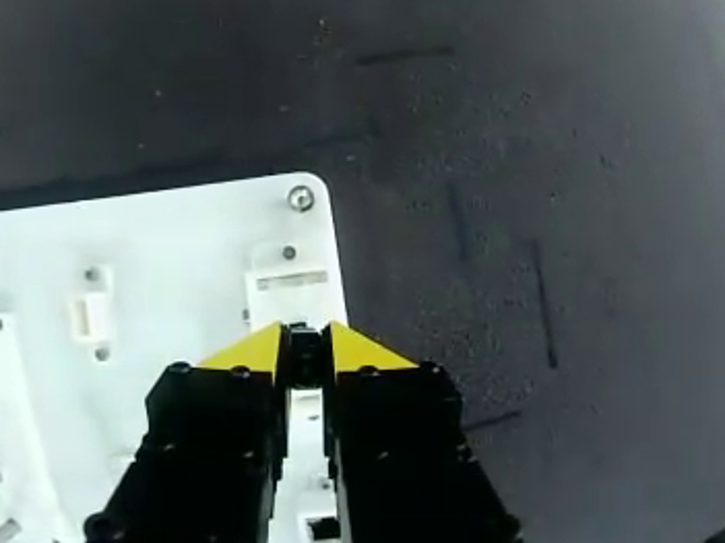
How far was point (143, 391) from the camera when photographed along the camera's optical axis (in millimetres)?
150

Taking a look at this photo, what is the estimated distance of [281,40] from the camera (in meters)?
0.163

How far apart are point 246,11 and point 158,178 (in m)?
0.083

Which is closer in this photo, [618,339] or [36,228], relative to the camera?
[36,228]

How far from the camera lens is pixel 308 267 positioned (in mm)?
137

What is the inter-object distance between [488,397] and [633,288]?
87 mm

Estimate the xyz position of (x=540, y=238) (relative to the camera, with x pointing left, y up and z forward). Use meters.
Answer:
(-0.076, 0.011, 0.176)

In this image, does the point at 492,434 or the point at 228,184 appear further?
the point at 492,434

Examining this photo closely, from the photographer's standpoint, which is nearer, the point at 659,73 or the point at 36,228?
the point at 36,228

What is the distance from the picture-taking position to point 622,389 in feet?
0.597

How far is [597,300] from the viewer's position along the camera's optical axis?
18.0 centimetres

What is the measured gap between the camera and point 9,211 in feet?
0.467

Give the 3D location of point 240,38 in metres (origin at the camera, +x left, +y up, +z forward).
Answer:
(0.051, 0.097, 0.161)

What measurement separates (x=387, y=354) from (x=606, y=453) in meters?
0.161

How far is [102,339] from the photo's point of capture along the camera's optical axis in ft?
0.462

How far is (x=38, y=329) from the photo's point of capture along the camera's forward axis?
0.145 meters

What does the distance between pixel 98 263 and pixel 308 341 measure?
0.098 m

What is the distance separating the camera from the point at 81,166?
0.504 ft

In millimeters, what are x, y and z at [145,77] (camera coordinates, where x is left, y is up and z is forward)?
(93, 79, 156)

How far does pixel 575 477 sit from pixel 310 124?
0.206 metres

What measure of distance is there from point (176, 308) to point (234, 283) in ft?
0.080
